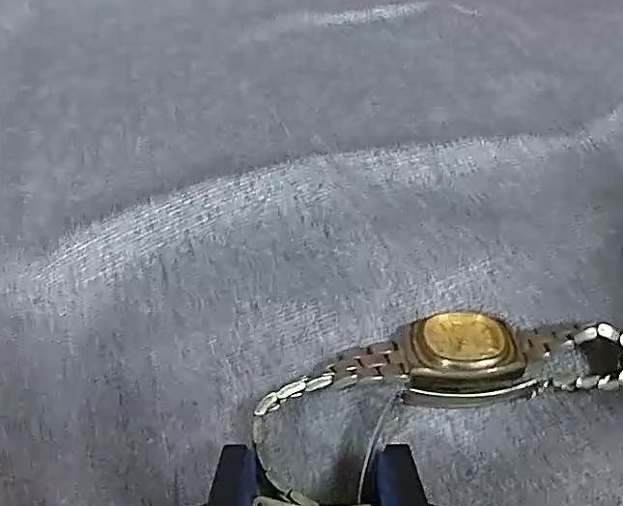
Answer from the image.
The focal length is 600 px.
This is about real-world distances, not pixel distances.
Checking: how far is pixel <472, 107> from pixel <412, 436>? 13.2 cm
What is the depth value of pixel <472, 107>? 21.0 cm
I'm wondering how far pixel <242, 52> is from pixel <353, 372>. 16.6 cm
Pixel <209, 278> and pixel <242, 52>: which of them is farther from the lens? pixel <242, 52>
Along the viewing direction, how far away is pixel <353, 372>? 13.3 cm
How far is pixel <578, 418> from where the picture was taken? 12.6 cm
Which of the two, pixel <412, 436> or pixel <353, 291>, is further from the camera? pixel <353, 291>
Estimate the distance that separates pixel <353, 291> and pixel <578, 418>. 6.6 cm
